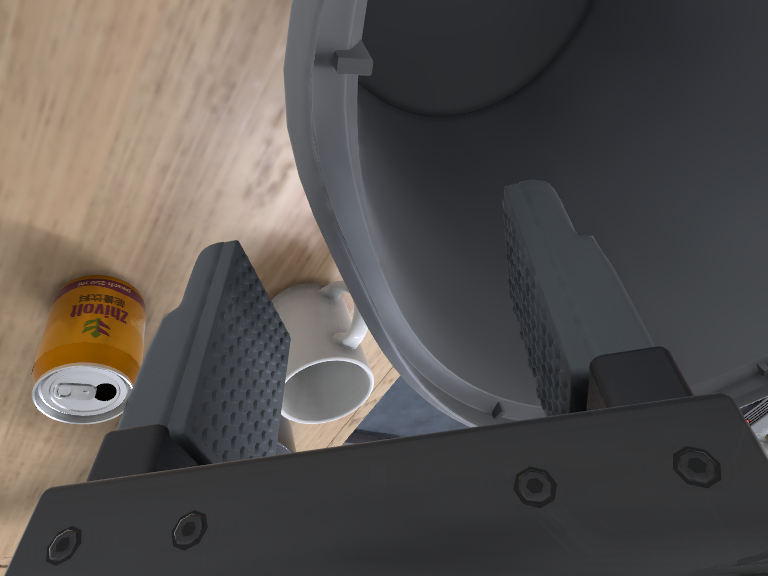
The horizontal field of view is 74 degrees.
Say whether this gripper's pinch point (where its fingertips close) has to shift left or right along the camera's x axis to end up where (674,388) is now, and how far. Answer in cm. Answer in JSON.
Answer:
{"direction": "right", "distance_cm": 4.0}

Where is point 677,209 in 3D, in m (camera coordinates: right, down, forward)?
(0.162, -0.043, 0.281)

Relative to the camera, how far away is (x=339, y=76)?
97 millimetres

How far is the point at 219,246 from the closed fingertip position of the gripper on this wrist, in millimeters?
41

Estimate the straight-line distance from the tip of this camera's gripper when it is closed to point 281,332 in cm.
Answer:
3.4

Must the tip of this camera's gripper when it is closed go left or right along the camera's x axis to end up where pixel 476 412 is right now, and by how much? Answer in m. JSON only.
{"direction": "right", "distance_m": 0.033}

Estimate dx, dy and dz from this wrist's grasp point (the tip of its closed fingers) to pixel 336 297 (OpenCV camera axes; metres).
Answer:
(-0.041, 0.013, 0.309)

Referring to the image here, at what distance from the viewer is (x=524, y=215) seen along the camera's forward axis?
10.5cm

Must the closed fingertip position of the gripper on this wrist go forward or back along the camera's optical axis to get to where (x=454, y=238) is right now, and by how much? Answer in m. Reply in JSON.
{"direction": "forward", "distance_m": 0.133}

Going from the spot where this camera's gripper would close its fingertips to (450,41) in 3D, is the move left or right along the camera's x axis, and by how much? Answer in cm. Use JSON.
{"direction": "right", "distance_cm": 4.5}

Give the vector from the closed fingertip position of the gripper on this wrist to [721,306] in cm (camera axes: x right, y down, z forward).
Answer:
(16.3, 1.3, 11.5)

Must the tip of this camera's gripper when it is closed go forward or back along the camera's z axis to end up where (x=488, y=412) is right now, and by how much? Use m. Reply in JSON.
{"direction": "forward", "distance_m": 0.054}

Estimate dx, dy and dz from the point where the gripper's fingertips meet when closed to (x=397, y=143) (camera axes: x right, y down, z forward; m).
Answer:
(0.008, -0.085, 0.184)

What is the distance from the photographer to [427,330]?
16.9cm

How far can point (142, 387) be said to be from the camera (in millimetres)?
93

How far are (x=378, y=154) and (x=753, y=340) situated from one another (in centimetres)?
19.9

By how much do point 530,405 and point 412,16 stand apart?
26.2 centimetres

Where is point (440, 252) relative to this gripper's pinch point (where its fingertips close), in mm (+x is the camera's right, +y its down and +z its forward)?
(27, -12, 111)

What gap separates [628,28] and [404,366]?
315mm

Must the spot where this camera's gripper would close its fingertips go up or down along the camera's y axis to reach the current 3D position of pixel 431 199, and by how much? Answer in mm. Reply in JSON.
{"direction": "up", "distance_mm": 45}
